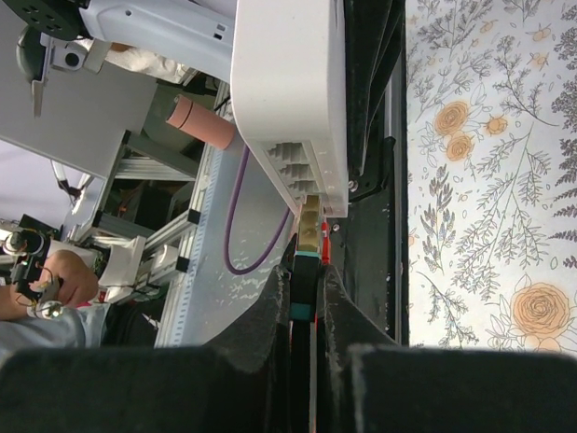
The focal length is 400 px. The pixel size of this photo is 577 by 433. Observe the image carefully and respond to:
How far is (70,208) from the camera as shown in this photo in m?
2.963

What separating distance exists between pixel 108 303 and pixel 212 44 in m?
0.963

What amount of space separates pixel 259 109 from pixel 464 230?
311 mm

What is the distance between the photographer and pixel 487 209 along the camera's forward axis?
0.343 m

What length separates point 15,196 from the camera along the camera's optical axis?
2839 millimetres

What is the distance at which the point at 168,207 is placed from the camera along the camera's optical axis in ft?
9.199

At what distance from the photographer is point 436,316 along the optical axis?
13.59 inches

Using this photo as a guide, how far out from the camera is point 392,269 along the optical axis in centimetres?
40.3

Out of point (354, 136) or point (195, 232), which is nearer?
point (354, 136)

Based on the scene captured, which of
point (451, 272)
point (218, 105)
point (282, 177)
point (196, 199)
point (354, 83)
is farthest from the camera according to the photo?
point (218, 105)

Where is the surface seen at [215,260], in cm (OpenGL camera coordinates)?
(-13.0, -8.0, -73.3)

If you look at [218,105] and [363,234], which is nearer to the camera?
[363,234]

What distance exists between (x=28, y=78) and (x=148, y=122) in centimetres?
189.1

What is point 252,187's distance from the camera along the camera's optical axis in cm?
72.4

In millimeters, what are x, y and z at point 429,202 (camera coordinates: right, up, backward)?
(141, 13, -396)

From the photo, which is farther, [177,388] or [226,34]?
[226,34]

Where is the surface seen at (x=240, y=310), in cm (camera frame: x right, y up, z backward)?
(-7.2, -14.0, -60.6)

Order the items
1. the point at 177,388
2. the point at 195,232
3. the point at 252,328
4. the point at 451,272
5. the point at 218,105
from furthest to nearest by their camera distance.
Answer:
1. the point at 218,105
2. the point at 195,232
3. the point at 451,272
4. the point at 252,328
5. the point at 177,388

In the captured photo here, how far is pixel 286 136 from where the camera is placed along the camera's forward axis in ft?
0.319

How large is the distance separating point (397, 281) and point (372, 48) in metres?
0.280

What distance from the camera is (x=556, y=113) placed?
1.062ft

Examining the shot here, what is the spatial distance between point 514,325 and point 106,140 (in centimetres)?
228.2

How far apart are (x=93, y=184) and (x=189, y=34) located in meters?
2.279
